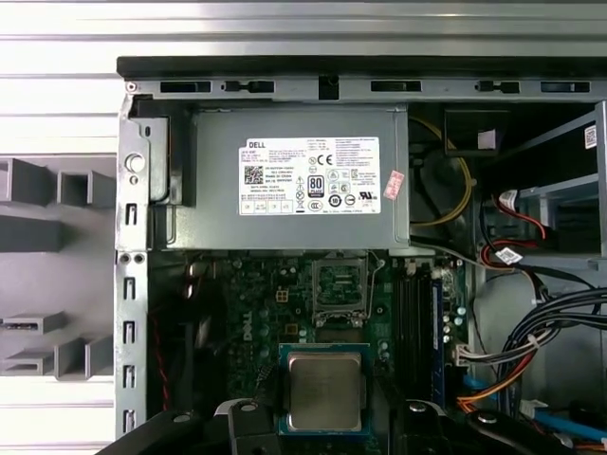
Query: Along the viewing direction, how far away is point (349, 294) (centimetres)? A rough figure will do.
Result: 34cm
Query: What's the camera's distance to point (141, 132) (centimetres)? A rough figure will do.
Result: 19cm
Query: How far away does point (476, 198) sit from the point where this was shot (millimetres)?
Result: 353mm
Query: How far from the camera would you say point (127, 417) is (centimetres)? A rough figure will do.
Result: 19cm
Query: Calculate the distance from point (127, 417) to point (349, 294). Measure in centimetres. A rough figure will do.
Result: 21cm
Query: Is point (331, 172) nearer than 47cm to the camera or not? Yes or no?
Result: yes
